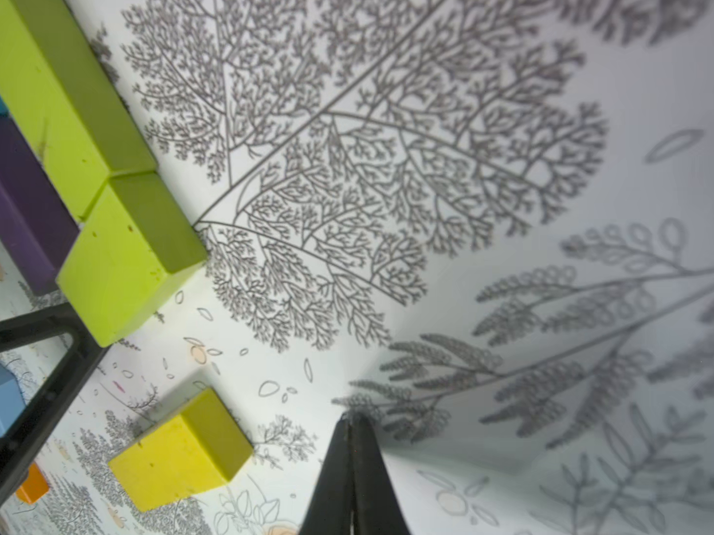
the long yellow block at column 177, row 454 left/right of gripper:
Left.
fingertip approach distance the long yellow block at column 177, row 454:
1.5 cm.
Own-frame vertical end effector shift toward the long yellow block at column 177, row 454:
Down.
